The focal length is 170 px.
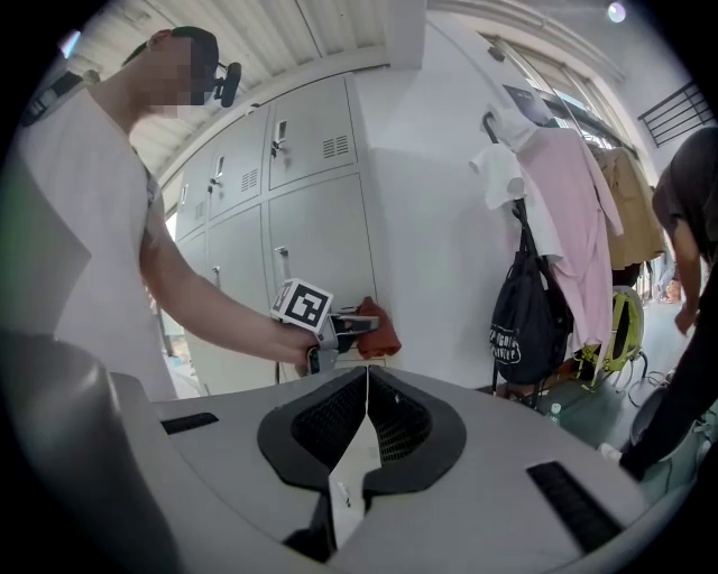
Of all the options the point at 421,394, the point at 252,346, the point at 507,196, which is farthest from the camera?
the point at 507,196

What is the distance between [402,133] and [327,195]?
776 millimetres

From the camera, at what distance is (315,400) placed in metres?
0.07

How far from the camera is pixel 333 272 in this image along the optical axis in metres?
0.39

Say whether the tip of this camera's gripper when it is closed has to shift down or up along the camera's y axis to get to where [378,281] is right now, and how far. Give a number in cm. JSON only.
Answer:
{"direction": "up", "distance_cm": 6.0}

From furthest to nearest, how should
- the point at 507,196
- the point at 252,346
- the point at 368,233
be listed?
the point at 507,196
the point at 368,233
the point at 252,346

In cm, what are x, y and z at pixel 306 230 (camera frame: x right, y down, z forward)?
(-13.8, -13.6, 39.8)

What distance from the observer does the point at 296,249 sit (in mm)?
405

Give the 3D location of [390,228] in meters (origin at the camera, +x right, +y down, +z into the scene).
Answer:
(0.133, -0.268, 0.770)

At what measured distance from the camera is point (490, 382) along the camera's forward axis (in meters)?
0.72

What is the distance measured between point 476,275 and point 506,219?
335 millimetres

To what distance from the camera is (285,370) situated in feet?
1.42

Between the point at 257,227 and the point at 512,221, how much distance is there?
103.2 centimetres

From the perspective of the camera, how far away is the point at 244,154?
0.43m

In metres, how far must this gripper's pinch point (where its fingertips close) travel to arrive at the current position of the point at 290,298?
0.17

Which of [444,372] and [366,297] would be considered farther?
[444,372]

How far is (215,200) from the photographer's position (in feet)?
1.50

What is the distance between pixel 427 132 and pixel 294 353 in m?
1.15

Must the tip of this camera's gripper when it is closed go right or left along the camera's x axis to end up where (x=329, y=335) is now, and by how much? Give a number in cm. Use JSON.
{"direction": "left", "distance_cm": 4.5}

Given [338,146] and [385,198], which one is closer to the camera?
[338,146]

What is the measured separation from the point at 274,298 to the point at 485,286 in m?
0.87

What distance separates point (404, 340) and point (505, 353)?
43.6cm

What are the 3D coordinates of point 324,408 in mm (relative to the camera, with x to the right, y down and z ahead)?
(-17, 55, 64)

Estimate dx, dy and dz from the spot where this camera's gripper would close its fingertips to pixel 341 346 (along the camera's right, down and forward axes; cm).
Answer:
(-3.6, 7.2, 22.2)

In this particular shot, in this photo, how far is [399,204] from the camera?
0.76 metres

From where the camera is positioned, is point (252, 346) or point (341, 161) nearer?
point (252, 346)

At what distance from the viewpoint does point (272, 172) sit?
1.349 feet
